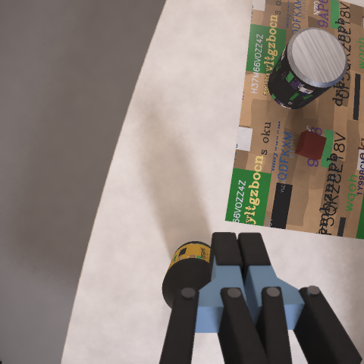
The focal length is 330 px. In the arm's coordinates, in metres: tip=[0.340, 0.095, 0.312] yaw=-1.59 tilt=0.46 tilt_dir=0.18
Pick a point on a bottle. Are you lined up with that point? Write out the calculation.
Bottle: pixel (187, 270)
Spot straight below the gripper: (216, 199)
Offset right in the image ≈ -0.028 m
Offset up in the image ≈ -0.063 m
Image right, in the arm's axes = (cos(yaw), sin(yaw)) = (cos(-1.59), sin(-1.59)) = (-0.019, -1.000)
Image up, in the arm's axes = (-sin(yaw), cos(yaw)) = (1.000, -0.019)
Move = offset right · image right + offset up · image up = -0.028 · (-0.019, -1.000) + (-0.063) · (1.000, -0.019) = (-0.062, 0.029) m
Target = tip + move = (0.340, 0.095) + (-0.062, 0.029) = (0.278, 0.124) m
Distance to move = √((-0.062)² + 0.029²) = 0.068 m
Lined up (within 0.02 m)? 0.068 ≥ 0.02, so no
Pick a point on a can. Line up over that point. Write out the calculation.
Can: pixel (307, 68)
Spot straight below the gripper: (216, 199)
Offset right in the image ≈ 0.084 m
Offset up in the image ≈ 0.139 m
Image right, in the arm's axes = (cos(yaw), sin(yaw)) = (cos(-1.59), sin(-1.59)) = (-0.019, -1.000)
Image up, in the arm's axes = (-sin(yaw), cos(yaw)) = (1.000, -0.019)
Move = offset right · image right + offset up · image up = 0.084 · (-0.019, -1.000) + 0.139 · (1.000, -0.019) = (0.137, -0.087) m
Target = tip + move = (0.340, 0.095) + (0.137, -0.087) = (0.477, 0.008) m
Distance to move = √(0.137² + (-0.087)²) = 0.162 m
Lined up already (within 0.02 m)? 0.162 ≥ 0.02, so no
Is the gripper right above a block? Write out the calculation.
Block: pixel (311, 144)
Spot straight below the gripper: (216, 199)
Offset right in the image ≈ 0.117 m
Offset up in the image ≈ 0.073 m
Image right, in the arm's axes = (cos(yaw), sin(yaw)) = (cos(-1.59), sin(-1.59)) = (-0.019, -1.000)
Image up, in the arm's axes = (-sin(yaw), cos(yaw)) = (1.000, -0.019)
Move = offset right · image right + offset up · image up = 0.117 · (-0.019, -1.000) + 0.073 · (1.000, -0.019) = (0.071, -0.118) m
Target = tip + move = (0.340, 0.095) + (0.071, -0.118) = (0.411, -0.023) m
Distance to move = √(0.071² + (-0.118)²) = 0.138 m
Lined up (within 0.02 m)? 0.138 ≥ 0.02, so no
